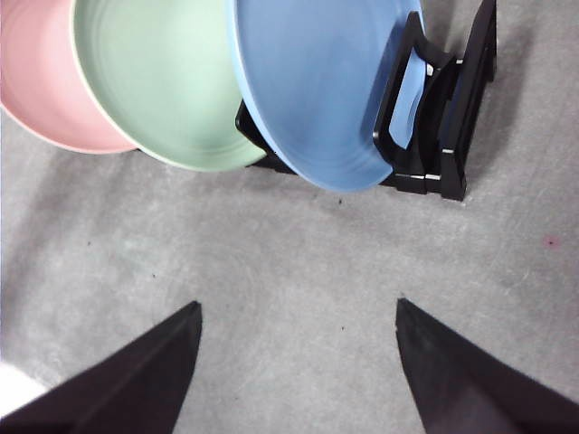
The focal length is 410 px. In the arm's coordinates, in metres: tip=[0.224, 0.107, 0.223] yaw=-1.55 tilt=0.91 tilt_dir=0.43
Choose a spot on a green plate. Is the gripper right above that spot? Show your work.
Green plate: pixel (159, 80)
Spot straight below the gripper: (426, 368)
Offset right in the picture ≈ -0.169 m
Offset up in the picture ≈ 0.226 m
Picture right, in the arm's axes = (cos(yaw), sin(yaw)) = (cos(-1.55), sin(-1.55)) = (0.021, -1.000)
Picture up, in the arm's axes = (-sin(yaw), cos(yaw)) = (1.000, 0.021)
Move = offset right × picture right + offset up × picture up = -0.169 × (0.021, -1.000) + 0.226 × (1.000, 0.021) = (0.222, 0.174) m
New position = tip + move = (0.224, 0.107) + (0.222, 0.174) = (0.446, 0.281) m
Distance to move = √(0.222² + 0.174²) = 0.282 m
Lined up (within 0.02 m)? 0.282 ≥ 0.02, so no
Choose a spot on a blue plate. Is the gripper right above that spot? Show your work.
Blue plate: pixel (312, 87)
Spot straight below the gripper: (426, 368)
Offset right in the picture ≈ -0.032 m
Offset up in the picture ≈ 0.172 m
Picture right, in the arm's axes = (cos(yaw), sin(yaw)) = (cos(-1.55), sin(-1.55)) = (0.021, -1.000)
Picture up, in the arm's axes = (-sin(yaw), cos(yaw)) = (1.000, 0.021)
Move = offset right × picture right + offset up × picture up = -0.032 × (0.021, -1.000) + 0.172 × (1.000, 0.021) = (0.171, 0.036) m
New position = tip + move = (0.224, 0.107) + (0.171, 0.036) = (0.395, 0.143) m
Distance to move = √(0.171² + 0.036²) = 0.175 m
Lined up (within 0.02 m)? 0.175 ≥ 0.02, so no
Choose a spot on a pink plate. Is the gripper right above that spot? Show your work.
Pink plate: pixel (41, 80)
Spot straight below the gripper: (426, 368)
Offset right in the picture ≈ -0.315 m
Offset up in the picture ≈ 0.269 m
Picture right, in the arm's axes = (cos(yaw), sin(yaw)) = (cos(-1.55), sin(-1.55)) = (0.021, -1.000)
Picture up, in the arm's axes = (-sin(yaw), cos(yaw)) = (1.000, 0.021)
Move = offset right × picture right + offset up × picture up = -0.315 × (0.021, -1.000) + 0.269 × (1.000, 0.021) = (0.262, 0.321) m
New position = tip + move = (0.224, 0.107) + (0.262, 0.321) = (0.486, 0.428) m
Distance to move = √(0.262² + 0.321²) = 0.414 m
Lined up (within 0.02 m)? 0.414 ≥ 0.02, so no
